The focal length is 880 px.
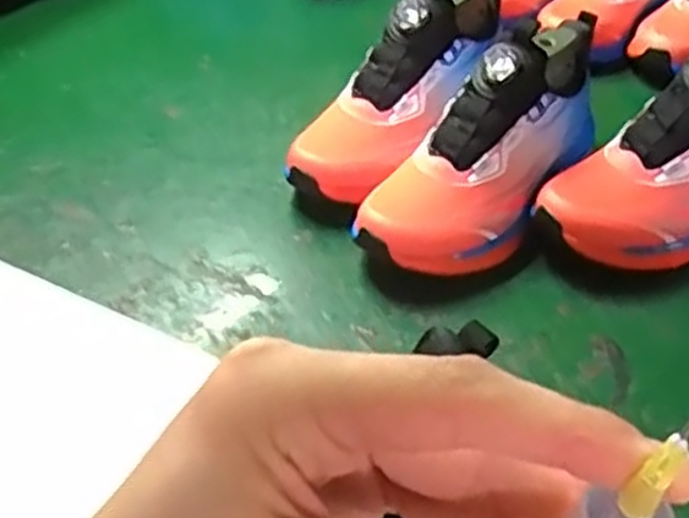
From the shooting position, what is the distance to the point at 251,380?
173mm

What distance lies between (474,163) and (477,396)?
488 millimetres

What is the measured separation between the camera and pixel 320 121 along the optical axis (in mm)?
712

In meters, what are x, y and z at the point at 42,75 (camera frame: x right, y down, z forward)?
(-0.289, -0.177, 0.868)

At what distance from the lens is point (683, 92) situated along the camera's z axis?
0.62 meters

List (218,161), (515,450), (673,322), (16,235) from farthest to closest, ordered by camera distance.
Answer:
(218,161), (16,235), (673,322), (515,450)

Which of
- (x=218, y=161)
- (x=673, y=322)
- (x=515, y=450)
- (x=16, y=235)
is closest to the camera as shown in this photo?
(x=515, y=450)

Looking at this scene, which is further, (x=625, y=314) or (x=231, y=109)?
(x=231, y=109)

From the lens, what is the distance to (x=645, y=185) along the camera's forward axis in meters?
0.63

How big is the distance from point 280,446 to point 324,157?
20.71 inches

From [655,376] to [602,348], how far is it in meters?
0.04

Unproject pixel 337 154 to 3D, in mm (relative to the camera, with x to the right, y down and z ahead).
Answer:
(-5, -80, 682)

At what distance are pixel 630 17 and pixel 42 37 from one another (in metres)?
0.60

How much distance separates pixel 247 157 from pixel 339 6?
29.1 cm

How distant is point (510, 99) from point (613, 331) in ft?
0.59

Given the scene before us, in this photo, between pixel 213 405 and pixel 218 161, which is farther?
pixel 218 161

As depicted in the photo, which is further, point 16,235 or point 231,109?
point 231,109

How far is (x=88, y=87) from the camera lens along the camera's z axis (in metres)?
0.85

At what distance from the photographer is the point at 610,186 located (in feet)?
2.07

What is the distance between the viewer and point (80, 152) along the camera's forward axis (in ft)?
2.47

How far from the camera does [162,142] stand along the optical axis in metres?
0.78

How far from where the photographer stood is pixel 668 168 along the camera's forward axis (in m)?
0.63

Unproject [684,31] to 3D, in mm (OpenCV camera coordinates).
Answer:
(331, -222, 835)
